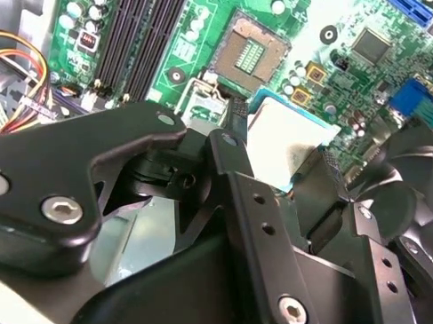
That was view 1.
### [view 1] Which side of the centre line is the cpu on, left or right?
Right.

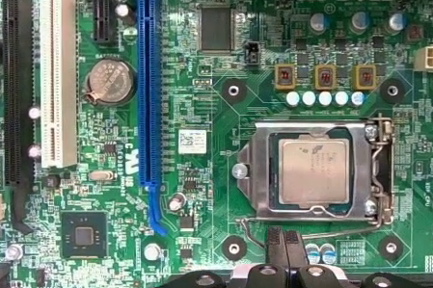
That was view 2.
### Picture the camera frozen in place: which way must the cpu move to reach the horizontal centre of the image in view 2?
Left.

